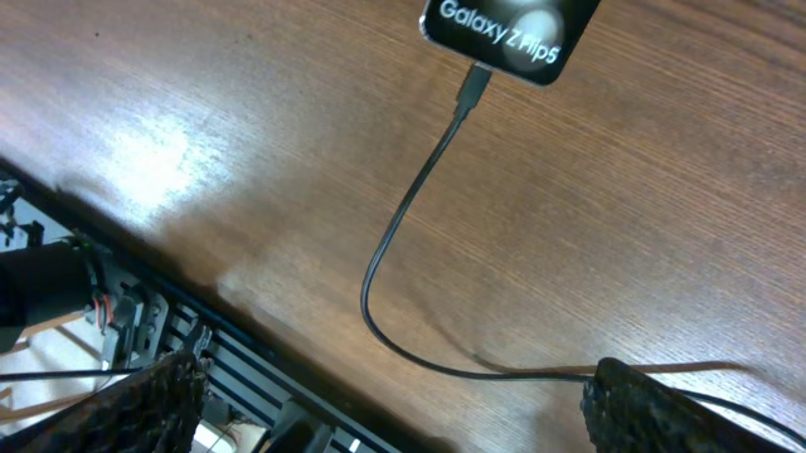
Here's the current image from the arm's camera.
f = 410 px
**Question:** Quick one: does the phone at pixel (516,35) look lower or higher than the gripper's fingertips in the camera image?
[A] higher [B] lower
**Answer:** A

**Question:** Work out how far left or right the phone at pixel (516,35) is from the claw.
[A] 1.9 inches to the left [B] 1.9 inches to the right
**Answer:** B

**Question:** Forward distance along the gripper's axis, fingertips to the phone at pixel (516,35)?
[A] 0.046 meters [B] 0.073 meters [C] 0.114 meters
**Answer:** C

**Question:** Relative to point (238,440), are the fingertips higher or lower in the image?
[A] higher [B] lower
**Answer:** A

